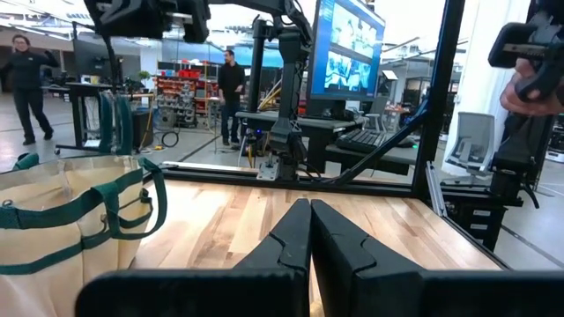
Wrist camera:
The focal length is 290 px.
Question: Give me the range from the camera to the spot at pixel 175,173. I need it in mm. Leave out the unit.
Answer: 653

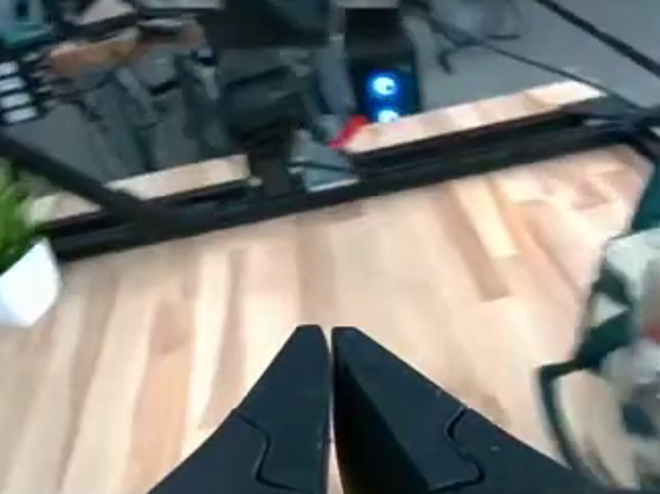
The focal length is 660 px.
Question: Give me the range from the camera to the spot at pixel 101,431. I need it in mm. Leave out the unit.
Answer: 491

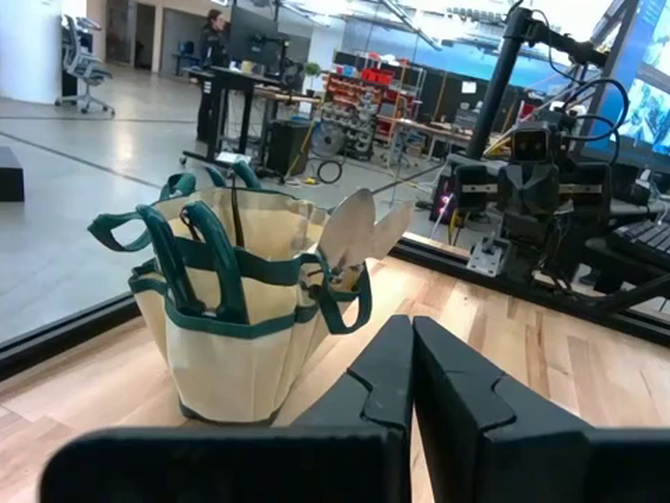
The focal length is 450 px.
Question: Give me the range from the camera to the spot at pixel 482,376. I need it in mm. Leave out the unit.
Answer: 72

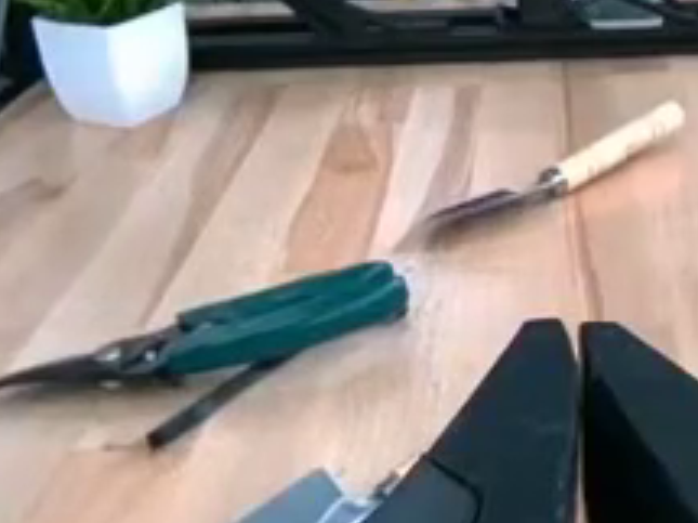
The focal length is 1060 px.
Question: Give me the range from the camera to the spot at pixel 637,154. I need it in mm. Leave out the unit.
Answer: 565

